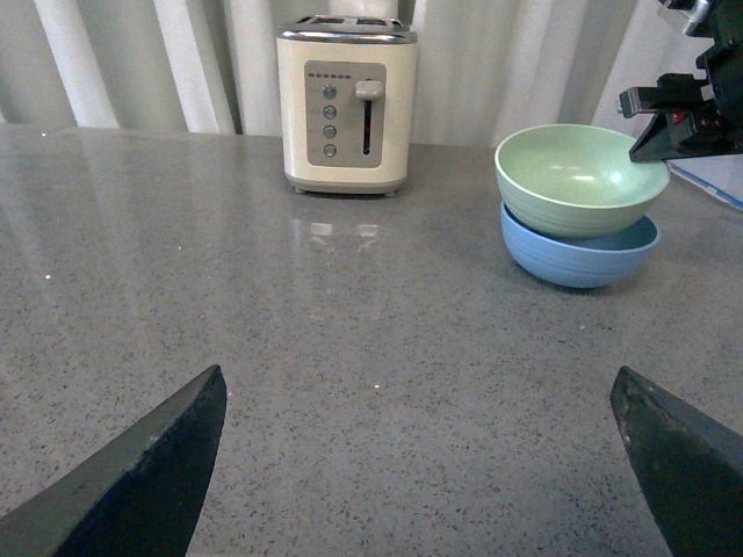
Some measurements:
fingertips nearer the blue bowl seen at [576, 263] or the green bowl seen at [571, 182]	the blue bowl
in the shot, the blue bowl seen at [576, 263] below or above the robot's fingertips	above
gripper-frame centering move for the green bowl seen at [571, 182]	right by 18.9 cm, down by 7.0 cm
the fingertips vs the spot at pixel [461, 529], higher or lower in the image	higher
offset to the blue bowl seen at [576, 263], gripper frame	right by 15.2 cm, down by 9.7 cm, forward by 24.4 cm
